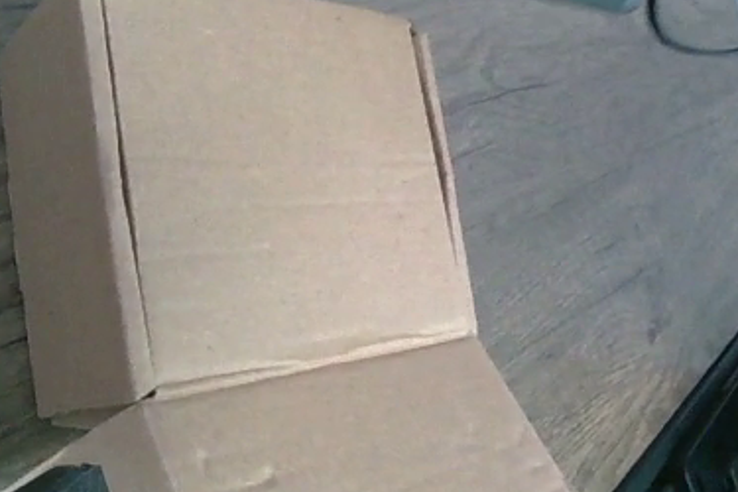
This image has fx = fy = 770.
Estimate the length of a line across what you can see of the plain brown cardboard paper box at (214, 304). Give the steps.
Actual size ≈ 12.2 cm
Endpoints: (29, 343), (463, 254)
Apparent size = sqrt((463 - 29)^2 + (343 - 254)^2) = 443 px
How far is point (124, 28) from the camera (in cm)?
17.6
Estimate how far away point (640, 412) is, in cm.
40.1
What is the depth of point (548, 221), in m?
0.382
